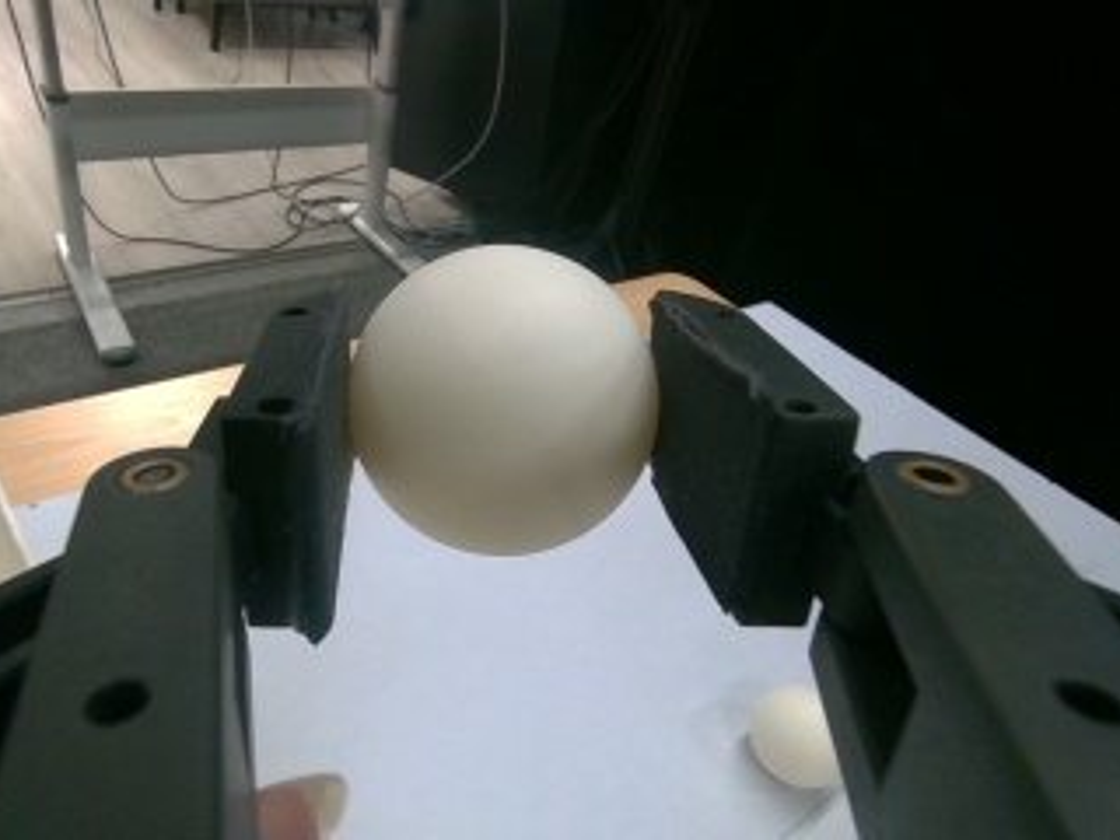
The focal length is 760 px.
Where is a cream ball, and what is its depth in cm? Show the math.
Pixel: (502, 400)
Opposite edges: (369, 326), (648, 448)
Span in pixels = sqrt((648 - 369)^2 + (448 - 326)^2) = 305 px
True span ≈ 4.4 cm
Depth = focal length * true span / span in pixels = 760 * 4.4 / 305 = 11.0 cm
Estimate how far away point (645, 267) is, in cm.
169.9
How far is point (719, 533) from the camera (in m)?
0.093
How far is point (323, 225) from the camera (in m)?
2.218
